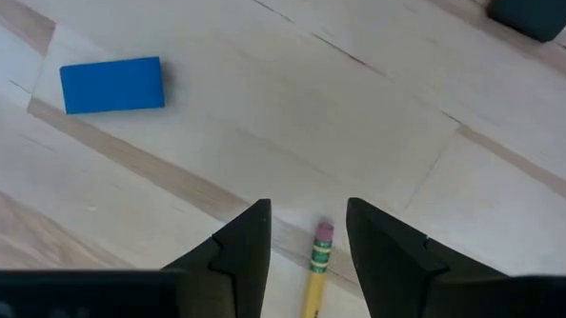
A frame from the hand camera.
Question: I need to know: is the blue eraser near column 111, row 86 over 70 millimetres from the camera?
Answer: Yep.

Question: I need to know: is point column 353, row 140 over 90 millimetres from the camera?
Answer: Yep.

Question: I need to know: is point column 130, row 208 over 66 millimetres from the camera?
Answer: Yep.

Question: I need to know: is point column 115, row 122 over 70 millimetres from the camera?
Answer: Yep.

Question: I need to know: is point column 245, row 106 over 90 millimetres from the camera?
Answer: Yep.

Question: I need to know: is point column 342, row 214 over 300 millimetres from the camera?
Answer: Nope.

